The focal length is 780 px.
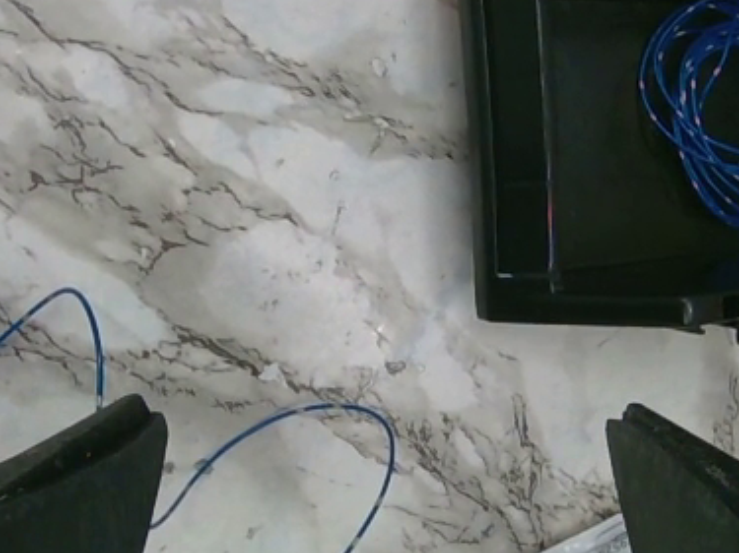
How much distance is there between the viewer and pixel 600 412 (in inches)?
11.79

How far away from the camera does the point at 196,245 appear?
9.86 inches

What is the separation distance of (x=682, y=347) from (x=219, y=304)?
18.7 centimetres

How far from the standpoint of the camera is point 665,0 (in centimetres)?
29.2

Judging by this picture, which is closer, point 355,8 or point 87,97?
point 87,97

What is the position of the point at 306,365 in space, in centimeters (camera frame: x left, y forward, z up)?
(2.1, 26.3, -3.0)

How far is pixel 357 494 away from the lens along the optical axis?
0.271 meters

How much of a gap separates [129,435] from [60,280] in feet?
0.389

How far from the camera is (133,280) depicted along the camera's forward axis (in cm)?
24.5

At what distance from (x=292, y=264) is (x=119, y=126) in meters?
0.068

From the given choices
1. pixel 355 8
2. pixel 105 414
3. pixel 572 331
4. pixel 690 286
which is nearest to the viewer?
pixel 105 414

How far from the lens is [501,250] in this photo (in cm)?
24.6

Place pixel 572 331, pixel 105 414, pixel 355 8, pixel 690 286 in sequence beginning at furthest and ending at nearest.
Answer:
pixel 572 331
pixel 355 8
pixel 690 286
pixel 105 414

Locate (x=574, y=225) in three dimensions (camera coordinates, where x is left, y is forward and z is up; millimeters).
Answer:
(-76, 286, 19)

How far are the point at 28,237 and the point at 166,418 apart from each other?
0.069m

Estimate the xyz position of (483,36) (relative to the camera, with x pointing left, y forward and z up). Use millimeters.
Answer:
(-35, 241, 74)

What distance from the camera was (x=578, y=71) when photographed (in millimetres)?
283

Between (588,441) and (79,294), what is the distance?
0.194 meters

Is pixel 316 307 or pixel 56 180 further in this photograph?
pixel 316 307

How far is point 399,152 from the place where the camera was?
26.9 cm

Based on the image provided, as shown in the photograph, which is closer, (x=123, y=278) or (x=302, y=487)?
(x=123, y=278)

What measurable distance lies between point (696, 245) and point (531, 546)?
0.137 m

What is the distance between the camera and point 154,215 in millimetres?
246
